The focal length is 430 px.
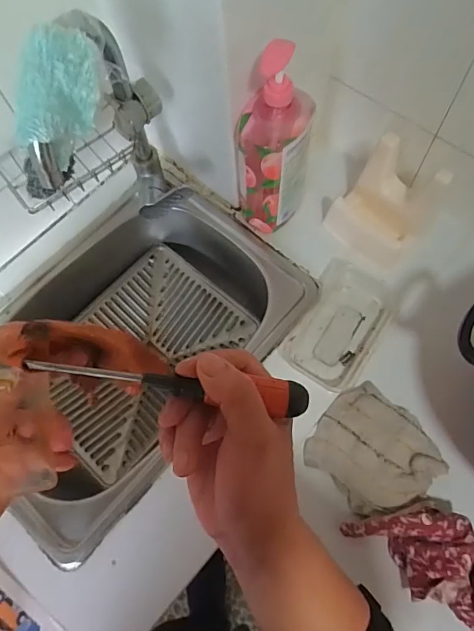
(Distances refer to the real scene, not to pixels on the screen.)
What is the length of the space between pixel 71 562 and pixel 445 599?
0.46 meters

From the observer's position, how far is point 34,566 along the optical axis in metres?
0.56

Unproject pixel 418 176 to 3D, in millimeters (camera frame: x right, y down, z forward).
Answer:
(289, -222, 691)

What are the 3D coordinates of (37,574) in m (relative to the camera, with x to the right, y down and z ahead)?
(-0.255, 0.331, 0.554)

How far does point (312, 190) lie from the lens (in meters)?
0.78

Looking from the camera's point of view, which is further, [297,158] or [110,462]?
[110,462]

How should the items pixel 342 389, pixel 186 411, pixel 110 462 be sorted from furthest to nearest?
pixel 110 462
pixel 342 389
pixel 186 411

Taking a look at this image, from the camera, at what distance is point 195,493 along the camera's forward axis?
31.5cm

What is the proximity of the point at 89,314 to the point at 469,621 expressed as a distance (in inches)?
27.70

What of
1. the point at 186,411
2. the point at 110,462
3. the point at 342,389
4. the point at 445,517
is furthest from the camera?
the point at 110,462

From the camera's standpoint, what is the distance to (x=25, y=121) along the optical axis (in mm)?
395

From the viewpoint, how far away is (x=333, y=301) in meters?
0.67

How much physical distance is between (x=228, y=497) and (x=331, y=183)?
2.070 ft

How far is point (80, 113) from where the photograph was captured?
1.399 feet

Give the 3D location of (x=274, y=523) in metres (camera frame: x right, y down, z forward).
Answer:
(0.024, 0.135, 0.280)

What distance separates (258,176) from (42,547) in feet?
1.86

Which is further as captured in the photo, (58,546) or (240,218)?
(240,218)

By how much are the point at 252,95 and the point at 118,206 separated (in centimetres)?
30.8

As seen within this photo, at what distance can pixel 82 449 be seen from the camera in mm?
704

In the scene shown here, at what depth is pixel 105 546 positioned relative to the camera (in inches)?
22.28

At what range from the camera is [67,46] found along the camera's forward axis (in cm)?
39.0

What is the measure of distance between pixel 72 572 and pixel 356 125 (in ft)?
2.58

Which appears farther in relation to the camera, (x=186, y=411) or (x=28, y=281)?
(x=28, y=281)
